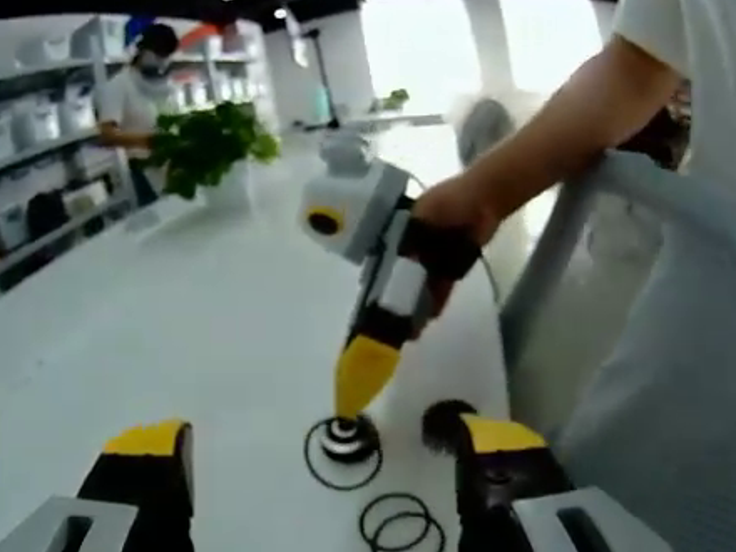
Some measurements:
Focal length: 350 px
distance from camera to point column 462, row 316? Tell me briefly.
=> Around 370 mm.
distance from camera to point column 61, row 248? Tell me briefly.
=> Around 1832 mm.
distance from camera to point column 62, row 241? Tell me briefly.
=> Around 1844 mm.
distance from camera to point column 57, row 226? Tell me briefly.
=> Around 1578 mm.
